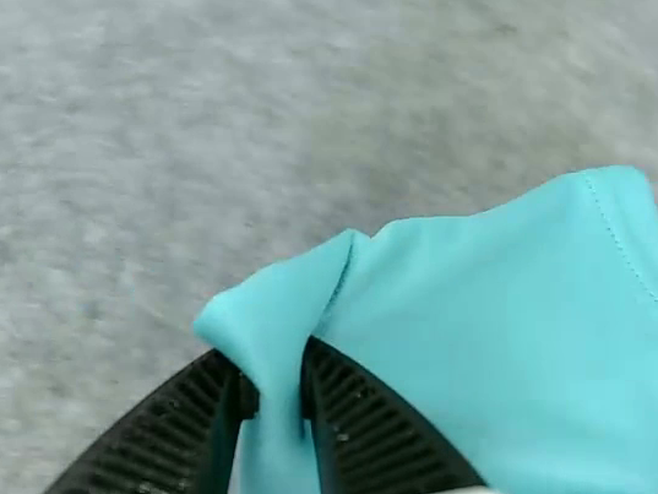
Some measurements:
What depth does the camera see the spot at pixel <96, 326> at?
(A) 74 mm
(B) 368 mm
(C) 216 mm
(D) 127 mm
(C) 216 mm
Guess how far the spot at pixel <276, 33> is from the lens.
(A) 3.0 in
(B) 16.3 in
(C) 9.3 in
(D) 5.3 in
(C) 9.3 in
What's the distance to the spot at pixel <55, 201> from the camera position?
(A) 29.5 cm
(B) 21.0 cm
(B) 21.0 cm
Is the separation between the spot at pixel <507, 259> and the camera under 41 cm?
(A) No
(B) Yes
(B) Yes
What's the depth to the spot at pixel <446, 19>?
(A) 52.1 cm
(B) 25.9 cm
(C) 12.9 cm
(B) 25.9 cm
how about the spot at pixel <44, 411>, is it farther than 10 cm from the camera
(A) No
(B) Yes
(B) Yes
